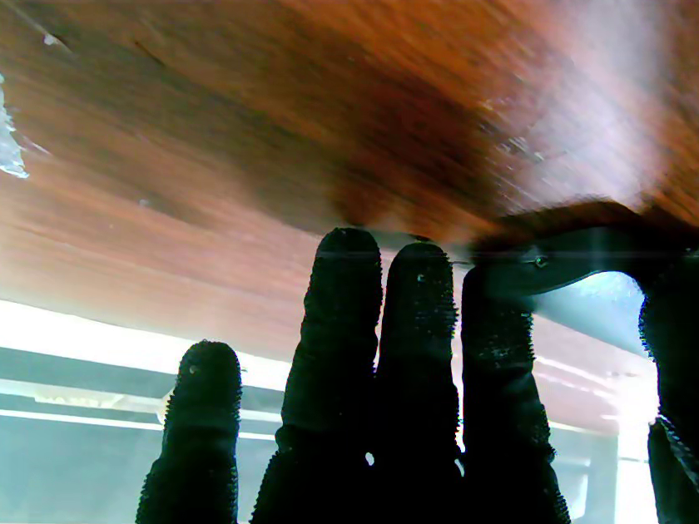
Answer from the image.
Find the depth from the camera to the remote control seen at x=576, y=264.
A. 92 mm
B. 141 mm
A

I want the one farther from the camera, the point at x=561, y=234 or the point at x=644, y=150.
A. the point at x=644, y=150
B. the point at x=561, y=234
B

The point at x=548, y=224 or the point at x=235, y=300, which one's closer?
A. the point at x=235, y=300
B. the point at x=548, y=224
B

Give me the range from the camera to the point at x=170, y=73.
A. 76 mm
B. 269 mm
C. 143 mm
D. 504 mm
A

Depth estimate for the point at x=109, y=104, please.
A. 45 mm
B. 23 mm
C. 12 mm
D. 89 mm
D

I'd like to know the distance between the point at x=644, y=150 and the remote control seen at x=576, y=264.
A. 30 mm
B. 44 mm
A

